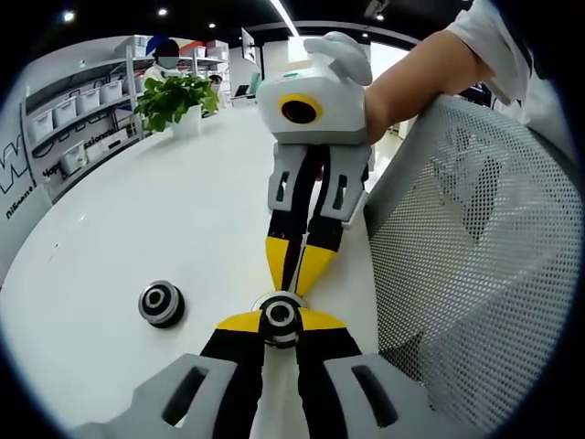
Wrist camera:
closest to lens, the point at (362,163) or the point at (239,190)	The point at (362,163).
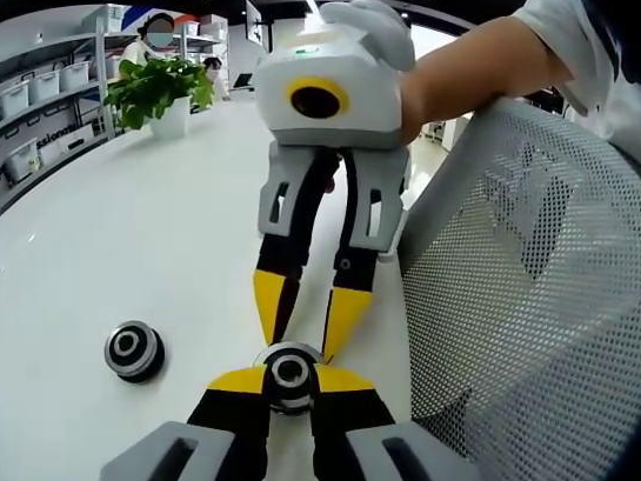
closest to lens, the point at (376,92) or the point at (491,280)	The point at (376,92).
